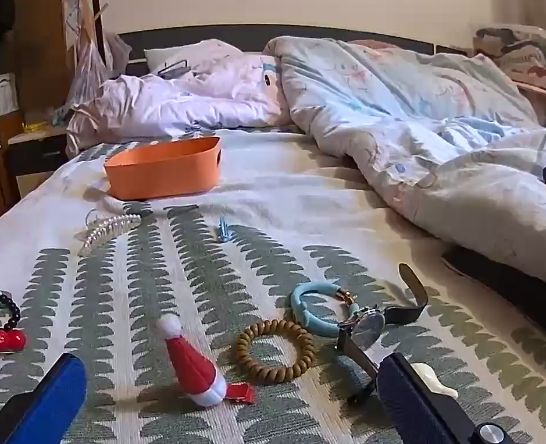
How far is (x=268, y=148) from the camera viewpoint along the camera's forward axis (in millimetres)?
871

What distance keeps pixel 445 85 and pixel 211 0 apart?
3.914 feet

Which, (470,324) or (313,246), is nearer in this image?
(470,324)

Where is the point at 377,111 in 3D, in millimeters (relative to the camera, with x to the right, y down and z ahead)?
(342, -361, 1103)

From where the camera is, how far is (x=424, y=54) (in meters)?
1.652

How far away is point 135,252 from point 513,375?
42.0 centimetres

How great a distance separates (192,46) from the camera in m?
1.390

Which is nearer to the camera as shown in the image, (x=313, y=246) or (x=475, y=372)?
(x=475, y=372)

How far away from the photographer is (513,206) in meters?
0.319

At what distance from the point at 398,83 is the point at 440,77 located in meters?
0.237

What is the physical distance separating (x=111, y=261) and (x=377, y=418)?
32.8 cm

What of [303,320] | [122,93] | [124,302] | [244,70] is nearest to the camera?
[303,320]

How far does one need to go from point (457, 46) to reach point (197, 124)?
70.05 inches

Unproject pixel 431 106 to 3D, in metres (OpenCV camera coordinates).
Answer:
(0.609, -0.444, 1.232)

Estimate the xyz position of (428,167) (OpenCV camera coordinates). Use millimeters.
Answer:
(244, -89, 525)

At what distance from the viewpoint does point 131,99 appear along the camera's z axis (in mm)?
973

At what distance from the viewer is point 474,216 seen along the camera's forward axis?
1.191 ft

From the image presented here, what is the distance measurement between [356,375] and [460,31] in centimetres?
230.6

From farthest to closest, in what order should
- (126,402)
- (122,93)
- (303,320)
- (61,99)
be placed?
(61,99)
(122,93)
(303,320)
(126,402)

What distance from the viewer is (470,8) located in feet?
5.657

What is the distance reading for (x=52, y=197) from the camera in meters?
0.578

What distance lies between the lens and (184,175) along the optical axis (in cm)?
55.5

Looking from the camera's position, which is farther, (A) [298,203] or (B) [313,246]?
(A) [298,203]
